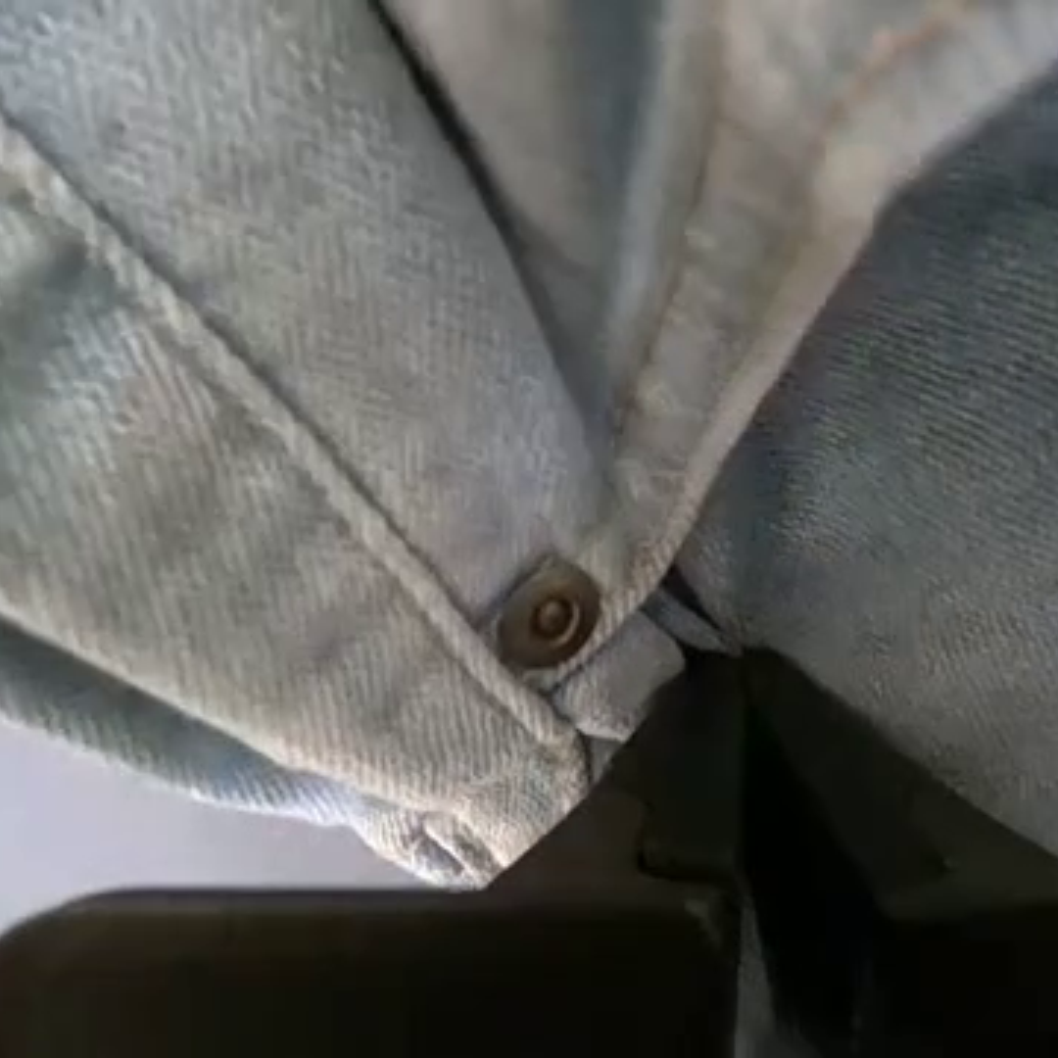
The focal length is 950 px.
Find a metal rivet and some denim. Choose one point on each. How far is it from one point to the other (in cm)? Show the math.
Metal rivet: pixel (551, 615), depth ≈ 10.0 cm
Denim: pixel (994, 321), depth ≈ 8.4 cm
Gap across the image ≈ 4.9 cm
Depth gap = 10.0 − 8.4 = 1.6 cm
Straight-line distance = √(gap across the image² + depth gap²) = √(4.9² + 1.6²) = 5.2 cm
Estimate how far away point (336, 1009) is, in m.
0.035
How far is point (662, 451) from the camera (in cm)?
9.4
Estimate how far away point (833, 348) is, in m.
0.088
